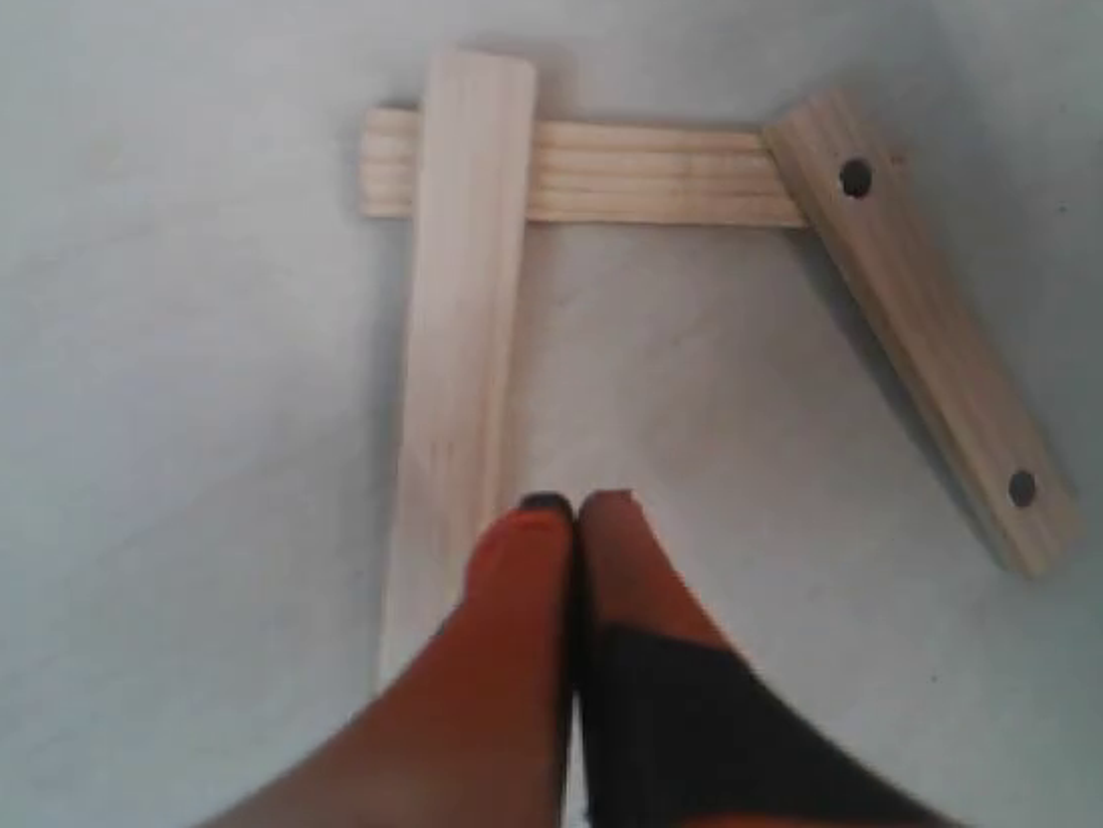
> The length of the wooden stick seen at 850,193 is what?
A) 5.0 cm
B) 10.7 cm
B
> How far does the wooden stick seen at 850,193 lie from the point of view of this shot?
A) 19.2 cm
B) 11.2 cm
A
